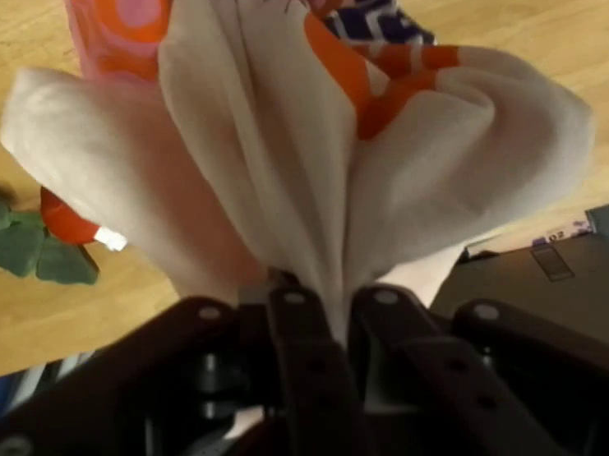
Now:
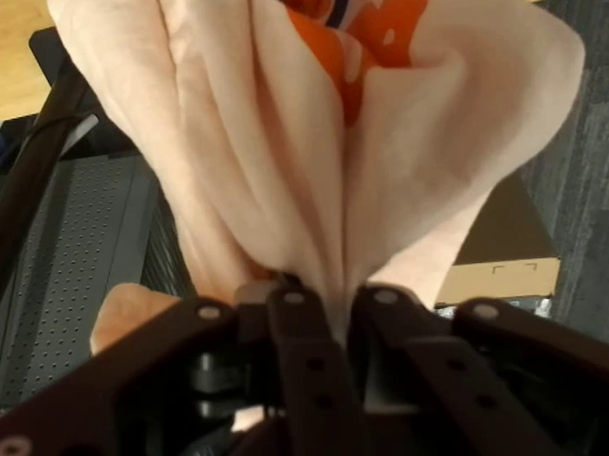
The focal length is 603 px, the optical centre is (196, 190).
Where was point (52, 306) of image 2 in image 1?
hidden
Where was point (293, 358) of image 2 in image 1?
on the gripper
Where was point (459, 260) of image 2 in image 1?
out of view
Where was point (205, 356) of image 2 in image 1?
on the gripper
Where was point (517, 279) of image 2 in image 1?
out of view
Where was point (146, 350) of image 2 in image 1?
on the gripper
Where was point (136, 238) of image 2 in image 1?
hidden
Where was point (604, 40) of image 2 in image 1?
out of view
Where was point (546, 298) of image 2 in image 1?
out of view
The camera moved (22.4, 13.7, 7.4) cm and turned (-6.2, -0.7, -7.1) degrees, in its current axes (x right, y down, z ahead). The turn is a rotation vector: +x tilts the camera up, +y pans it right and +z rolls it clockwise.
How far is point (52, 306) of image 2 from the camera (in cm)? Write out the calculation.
Same point in image 1: hidden, so can't triangulate
Depth by eye ~ 119.0 cm
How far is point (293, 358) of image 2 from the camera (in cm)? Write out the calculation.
Same point in image 1: it moves with the camera, so can't triangulate
Depth by eye ~ 9.9 cm
